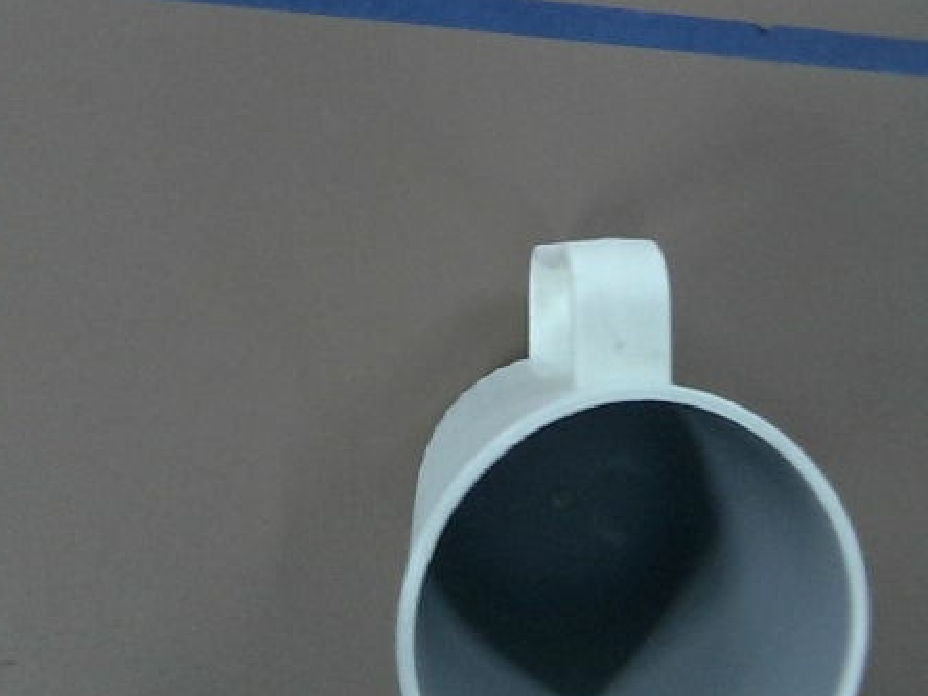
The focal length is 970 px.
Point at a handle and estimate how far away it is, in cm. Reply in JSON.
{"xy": [598, 297], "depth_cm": 20.1}
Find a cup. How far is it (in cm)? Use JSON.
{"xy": [636, 577], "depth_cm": 25.0}
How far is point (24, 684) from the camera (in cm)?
25.8
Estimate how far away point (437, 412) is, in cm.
26.3
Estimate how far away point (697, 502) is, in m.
0.245
